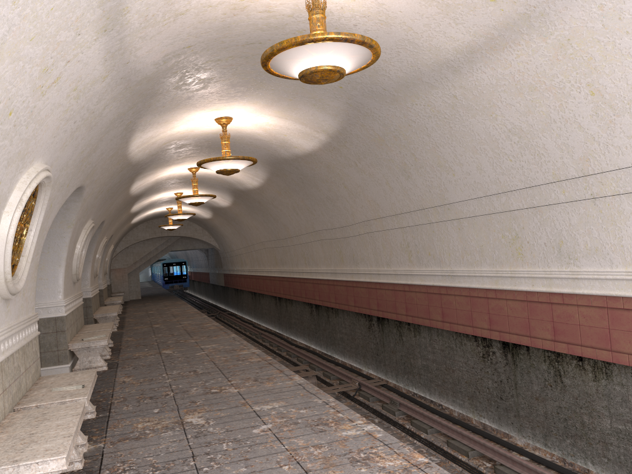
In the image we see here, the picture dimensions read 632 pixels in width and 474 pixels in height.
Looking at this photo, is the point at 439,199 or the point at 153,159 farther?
the point at 153,159

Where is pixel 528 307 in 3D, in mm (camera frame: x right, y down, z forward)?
(2569, 858, 6700)

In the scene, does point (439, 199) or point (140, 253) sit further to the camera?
point (140, 253)

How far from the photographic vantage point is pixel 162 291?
118ft

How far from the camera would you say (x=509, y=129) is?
603 centimetres

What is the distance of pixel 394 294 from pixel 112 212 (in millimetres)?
7720

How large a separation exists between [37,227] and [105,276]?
18119 millimetres

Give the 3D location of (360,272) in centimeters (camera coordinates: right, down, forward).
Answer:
(92, 74, 1149)

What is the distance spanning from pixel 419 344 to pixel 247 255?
13708 mm

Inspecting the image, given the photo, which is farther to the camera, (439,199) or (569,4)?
(439,199)

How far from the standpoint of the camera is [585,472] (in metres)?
6.06

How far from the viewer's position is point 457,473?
666 centimetres

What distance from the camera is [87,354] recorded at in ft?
30.1

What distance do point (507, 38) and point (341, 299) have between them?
847cm

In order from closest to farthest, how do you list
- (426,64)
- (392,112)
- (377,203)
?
(426,64) → (392,112) → (377,203)

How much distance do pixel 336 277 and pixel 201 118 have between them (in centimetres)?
538

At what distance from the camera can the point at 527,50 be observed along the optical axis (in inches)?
198

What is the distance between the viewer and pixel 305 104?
326 inches

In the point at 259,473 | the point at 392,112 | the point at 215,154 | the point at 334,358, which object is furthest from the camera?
the point at 334,358

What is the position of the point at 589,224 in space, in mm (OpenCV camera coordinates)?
(2782, -124, 5648)

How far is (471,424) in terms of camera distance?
316 inches

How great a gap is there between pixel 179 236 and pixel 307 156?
19.1 metres

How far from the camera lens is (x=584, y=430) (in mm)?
6116
